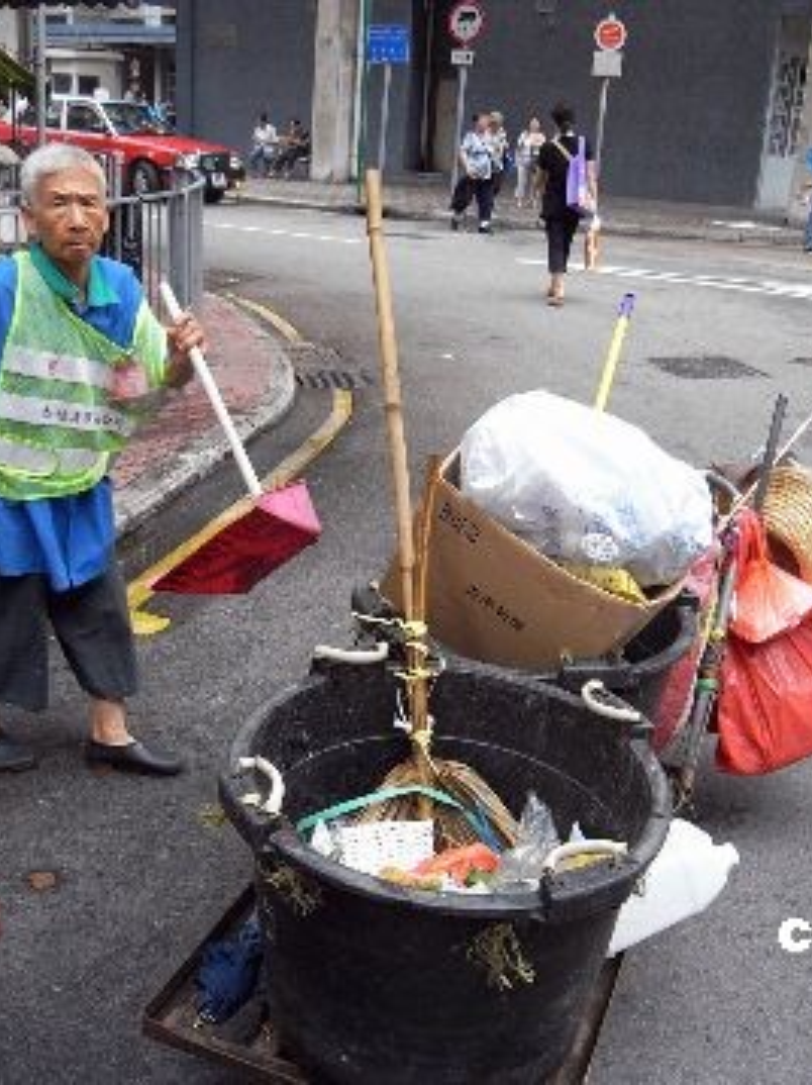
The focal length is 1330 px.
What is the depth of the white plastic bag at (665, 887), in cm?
286.7
